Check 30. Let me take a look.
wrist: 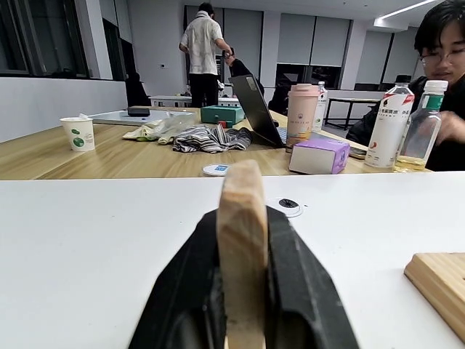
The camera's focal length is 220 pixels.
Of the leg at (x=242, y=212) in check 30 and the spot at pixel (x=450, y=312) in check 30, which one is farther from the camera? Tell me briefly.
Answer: The spot at pixel (x=450, y=312) in check 30 sits farther back.
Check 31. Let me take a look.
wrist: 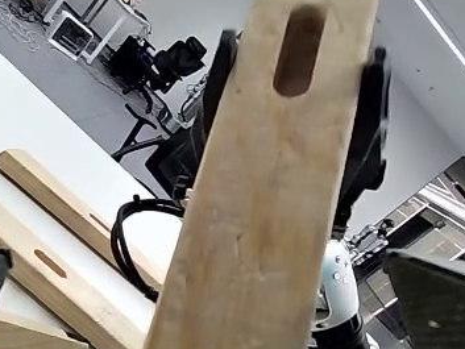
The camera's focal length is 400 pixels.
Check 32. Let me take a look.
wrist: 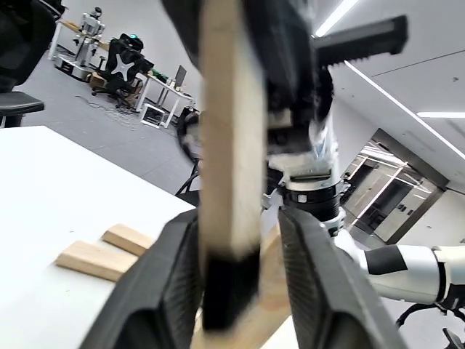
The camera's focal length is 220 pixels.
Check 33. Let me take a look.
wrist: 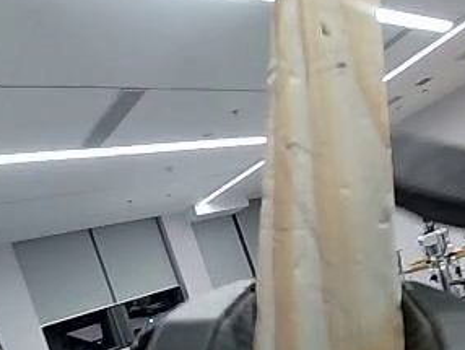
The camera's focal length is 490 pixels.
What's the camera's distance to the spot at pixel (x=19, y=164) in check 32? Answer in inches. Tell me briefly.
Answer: Approximately 15.7 inches.
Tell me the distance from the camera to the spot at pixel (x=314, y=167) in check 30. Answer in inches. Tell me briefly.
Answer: It's 15.5 inches away.
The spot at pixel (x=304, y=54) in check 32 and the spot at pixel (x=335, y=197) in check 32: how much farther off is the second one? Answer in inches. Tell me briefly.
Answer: Looks like 5.4 inches.
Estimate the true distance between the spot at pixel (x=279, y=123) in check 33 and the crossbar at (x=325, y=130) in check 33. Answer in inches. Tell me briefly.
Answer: I get 0.4 inches.
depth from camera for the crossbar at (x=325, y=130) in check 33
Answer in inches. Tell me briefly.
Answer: Approximately 4.0 inches.
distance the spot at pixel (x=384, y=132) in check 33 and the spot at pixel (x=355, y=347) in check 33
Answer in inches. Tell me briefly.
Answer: Just about 1.7 inches.
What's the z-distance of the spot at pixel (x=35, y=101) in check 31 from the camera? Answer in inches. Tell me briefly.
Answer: Somewhere near 22.4 inches.
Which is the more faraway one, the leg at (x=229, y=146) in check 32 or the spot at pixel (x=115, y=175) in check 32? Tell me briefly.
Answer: Farther: the spot at pixel (x=115, y=175) in check 32
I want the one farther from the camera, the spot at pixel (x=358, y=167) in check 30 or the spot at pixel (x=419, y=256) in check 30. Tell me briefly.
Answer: It's the spot at pixel (x=358, y=167) in check 30.
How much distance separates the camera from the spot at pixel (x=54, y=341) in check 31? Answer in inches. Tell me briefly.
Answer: Around 9.1 inches.
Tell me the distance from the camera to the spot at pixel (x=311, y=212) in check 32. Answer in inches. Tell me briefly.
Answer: 9.9 inches from the camera.
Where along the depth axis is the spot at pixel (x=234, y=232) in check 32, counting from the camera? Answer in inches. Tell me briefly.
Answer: I'd estimate 3.0 inches.
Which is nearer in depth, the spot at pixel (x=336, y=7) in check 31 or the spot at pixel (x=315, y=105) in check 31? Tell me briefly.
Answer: The spot at pixel (x=315, y=105) in check 31 sits closer.
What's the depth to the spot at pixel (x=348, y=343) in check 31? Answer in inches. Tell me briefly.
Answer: Maybe 12.5 inches.
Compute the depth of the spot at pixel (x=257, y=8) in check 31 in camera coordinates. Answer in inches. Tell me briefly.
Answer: Its depth is about 4.9 inches.
